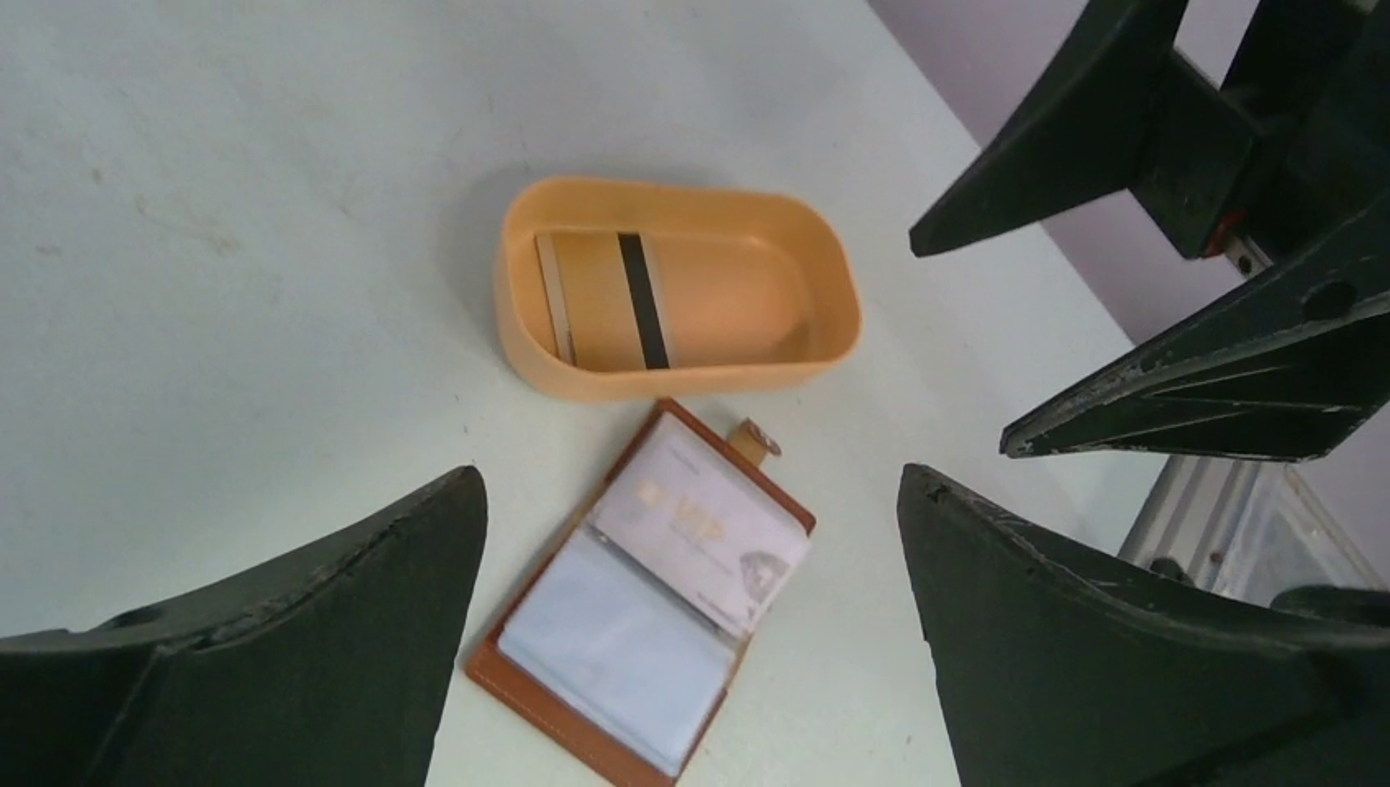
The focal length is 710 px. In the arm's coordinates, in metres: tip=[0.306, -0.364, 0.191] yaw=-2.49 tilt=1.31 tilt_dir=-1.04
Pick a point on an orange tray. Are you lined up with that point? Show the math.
Orange tray: at (759, 299)
Spot straight below the gripper: (518, 587)
Error right in the image ≈ 0.122 m
Error up in the image ≈ 0.168 m
Image right, in the arm's axes = (cos(yaw), sin(yaw)) = (cos(-2.49), sin(-2.49)) = (-0.795, -0.606)
Image up, in the arm's axes = (-sin(yaw), cos(yaw)) = (0.606, -0.795)
Move = error right × image right + error up × image up = 0.122 × (-0.795, -0.606) + 0.168 × (0.606, -0.795) = (0.005, -0.207) m
New position = tip + move = (0.306, -0.364) + (0.005, -0.207) = (0.311, -0.571) m
Length of the move = √(0.005² + (-0.207)²) = 0.207 m
Lined up (within 0.02 m)? 0.207 ≥ 0.02, so no
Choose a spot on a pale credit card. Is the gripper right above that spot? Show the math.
Pale credit card: at (687, 515)
Spot straight below the gripper: (518, 587)
Error right in the image ≈ 0.072 m
Error up in the image ≈ 0.035 m
Image right, in the arm's axes = (cos(yaw), sin(yaw)) = (cos(-2.49), sin(-2.49)) = (-0.795, -0.606)
Image up, in the arm's axes = (-sin(yaw), cos(yaw)) = (0.606, -0.795)
Move = error right × image right + error up × image up = 0.072 × (-0.795, -0.606) + 0.035 × (0.606, -0.795) = (-0.036, -0.071) m
New position = tip + move = (0.306, -0.364) + (-0.036, -0.071) = (0.270, -0.435) m
Length of the move = √((-0.036)² + (-0.071)²) = 0.080 m
Lined up (within 0.02 m)? 0.080 ≥ 0.02, so no
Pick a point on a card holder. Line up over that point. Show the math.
Card holder: at (600, 632)
Spot straight below the gripper: (518, 587)
Error right in the image ≈ 0.037 m
Error up in the image ≈ -0.017 m
Image right, in the arm's axes = (cos(yaw), sin(yaw)) = (cos(-2.49), sin(-2.49)) = (-0.795, -0.606)
Image up, in the arm's axes = (-sin(yaw), cos(yaw)) = (0.606, -0.795)
Move = error right × image right + error up × image up = 0.037 × (-0.795, -0.606) + (-0.017) × (0.606, -0.795) = (-0.040, -0.009) m
New position = tip + move = (0.306, -0.364) + (-0.040, -0.009) = (0.266, -0.373) m
Length of the move = √((-0.040)² + (-0.009)²) = 0.041 m
Lined up to begin with (within 0.02 m)? 0.041 ≥ 0.02, so no
